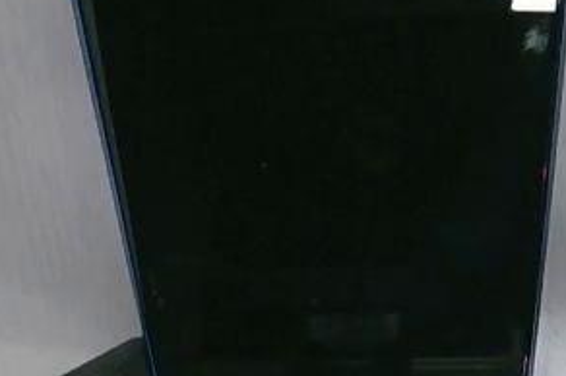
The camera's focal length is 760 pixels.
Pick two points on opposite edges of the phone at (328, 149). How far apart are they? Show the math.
Real span ≈ 7.0 cm
Edges: (109, 149), (551, 149)
Span in the image = 551 - 109 = 442 px
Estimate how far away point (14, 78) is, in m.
0.125
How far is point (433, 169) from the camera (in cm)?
12.2
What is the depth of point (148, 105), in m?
0.116
